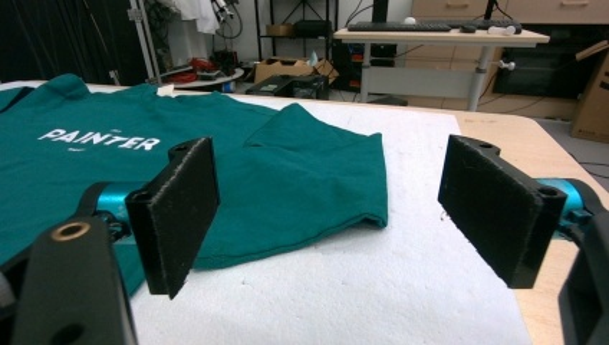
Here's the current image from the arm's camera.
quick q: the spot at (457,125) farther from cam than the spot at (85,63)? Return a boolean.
false

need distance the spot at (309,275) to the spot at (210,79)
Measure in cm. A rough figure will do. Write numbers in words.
two hundred sixty-two centimetres

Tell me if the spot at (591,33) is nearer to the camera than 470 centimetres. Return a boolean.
true

